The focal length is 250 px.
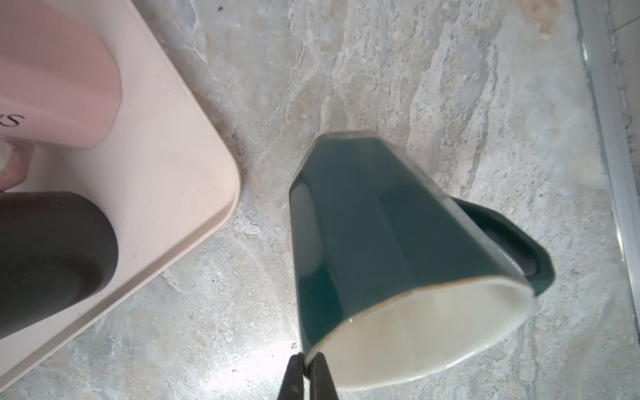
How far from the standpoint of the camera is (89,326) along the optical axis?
0.616 feet

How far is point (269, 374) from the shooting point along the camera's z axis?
20.7cm

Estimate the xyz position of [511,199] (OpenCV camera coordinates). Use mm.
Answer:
(146, 1, 201)

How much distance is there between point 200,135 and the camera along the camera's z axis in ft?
0.635

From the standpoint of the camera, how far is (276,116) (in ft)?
0.643

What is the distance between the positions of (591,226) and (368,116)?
0.188m

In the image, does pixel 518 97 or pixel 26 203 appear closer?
pixel 26 203

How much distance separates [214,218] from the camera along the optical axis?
196 mm

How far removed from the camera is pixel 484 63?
19.5 cm

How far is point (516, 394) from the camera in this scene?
210 mm

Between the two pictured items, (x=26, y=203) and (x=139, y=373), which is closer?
(x=26, y=203)

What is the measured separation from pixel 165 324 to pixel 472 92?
0.298 meters

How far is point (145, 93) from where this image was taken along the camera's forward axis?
0.190 m

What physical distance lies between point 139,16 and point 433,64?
0.213 m

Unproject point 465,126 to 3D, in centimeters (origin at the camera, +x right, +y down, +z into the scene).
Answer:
(10.7, -5.0, 19.8)

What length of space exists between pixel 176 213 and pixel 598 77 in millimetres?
322

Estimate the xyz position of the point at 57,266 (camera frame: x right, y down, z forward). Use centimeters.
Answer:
(-16.8, 3.9, 15.0)

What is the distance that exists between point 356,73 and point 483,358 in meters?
0.237

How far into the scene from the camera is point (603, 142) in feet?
0.650

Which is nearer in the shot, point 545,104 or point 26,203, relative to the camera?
point 26,203

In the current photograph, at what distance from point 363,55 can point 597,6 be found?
0.157m
